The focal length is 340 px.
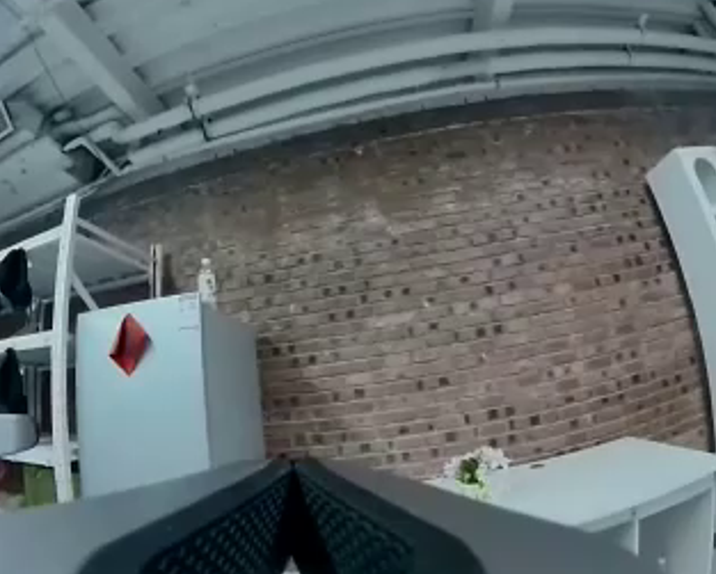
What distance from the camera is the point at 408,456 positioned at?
135.0cm

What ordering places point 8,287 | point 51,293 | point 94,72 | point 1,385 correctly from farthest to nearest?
1. point 51,293
2. point 94,72
3. point 8,287
4. point 1,385

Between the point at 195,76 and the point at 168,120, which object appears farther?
the point at 195,76

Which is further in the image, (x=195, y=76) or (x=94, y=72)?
(x=195, y=76)

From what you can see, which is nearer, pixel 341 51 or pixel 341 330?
pixel 341 330

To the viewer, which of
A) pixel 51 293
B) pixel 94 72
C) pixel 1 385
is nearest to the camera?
pixel 1 385

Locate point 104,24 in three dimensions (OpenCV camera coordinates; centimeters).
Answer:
(-116.0, -129.4, 113.5)

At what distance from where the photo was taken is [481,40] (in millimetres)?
1335

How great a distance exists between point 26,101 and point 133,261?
118.6cm

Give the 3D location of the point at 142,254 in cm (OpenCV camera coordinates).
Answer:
(-108.4, -16.7, 153.3)

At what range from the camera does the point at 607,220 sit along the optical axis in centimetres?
153.2

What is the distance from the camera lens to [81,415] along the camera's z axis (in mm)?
870

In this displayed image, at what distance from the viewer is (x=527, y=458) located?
51.55 inches

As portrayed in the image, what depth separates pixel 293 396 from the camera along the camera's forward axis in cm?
144.5

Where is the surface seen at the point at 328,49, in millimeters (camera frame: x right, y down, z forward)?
(-121, -1286, 1654)

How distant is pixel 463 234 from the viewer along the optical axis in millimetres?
1573

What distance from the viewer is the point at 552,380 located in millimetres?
1381

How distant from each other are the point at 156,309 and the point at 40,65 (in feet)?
5.46

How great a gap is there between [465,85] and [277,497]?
1930mm

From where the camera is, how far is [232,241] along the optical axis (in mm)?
1664

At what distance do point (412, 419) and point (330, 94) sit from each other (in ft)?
4.94

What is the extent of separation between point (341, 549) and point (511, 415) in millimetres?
1503

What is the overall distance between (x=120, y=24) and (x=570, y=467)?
2.71m
